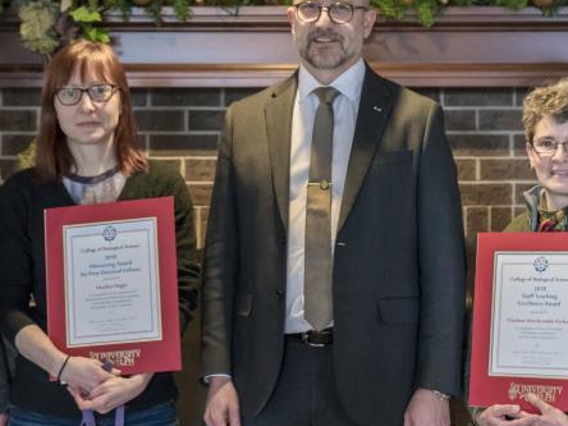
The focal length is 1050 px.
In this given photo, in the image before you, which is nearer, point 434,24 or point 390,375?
point 390,375

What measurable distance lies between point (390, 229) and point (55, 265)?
716mm

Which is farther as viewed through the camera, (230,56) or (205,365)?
(230,56)

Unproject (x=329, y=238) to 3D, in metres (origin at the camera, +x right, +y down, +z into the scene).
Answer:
(0.10, 0.05, 2.25)

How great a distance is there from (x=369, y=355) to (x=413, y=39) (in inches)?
57.8

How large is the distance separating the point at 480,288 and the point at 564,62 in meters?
1.50

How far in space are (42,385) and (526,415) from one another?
3.35ft

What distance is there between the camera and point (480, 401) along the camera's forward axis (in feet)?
6.99

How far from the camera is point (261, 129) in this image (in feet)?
7.67

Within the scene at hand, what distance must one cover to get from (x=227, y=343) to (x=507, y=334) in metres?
0.60

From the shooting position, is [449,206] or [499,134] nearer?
[449,206]

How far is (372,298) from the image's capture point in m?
2.22

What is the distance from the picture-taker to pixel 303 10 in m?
2.30

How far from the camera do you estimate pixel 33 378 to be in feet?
7.57

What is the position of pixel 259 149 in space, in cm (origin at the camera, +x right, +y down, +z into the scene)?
(-6, -14, 232)

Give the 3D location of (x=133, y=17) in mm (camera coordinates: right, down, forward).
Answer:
(-483, -629, 3360)

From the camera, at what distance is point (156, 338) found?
225 cm

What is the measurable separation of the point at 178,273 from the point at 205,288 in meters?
0.08

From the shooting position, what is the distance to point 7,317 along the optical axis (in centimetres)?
230

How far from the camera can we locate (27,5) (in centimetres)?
327

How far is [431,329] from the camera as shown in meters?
2.22
